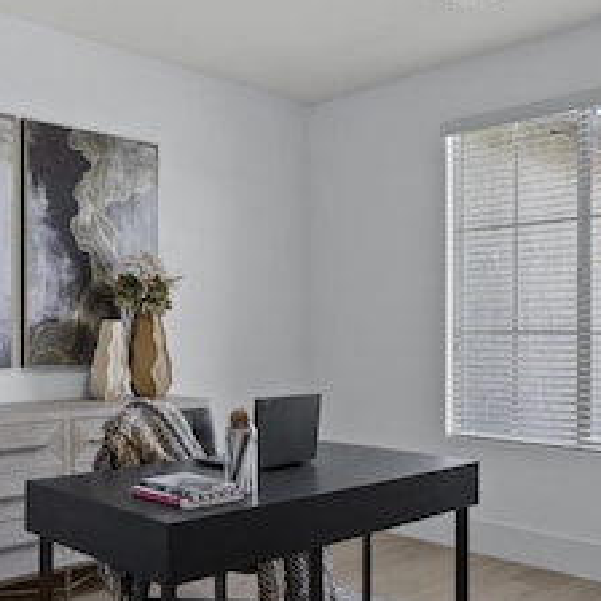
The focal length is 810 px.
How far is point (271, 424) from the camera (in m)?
2.436
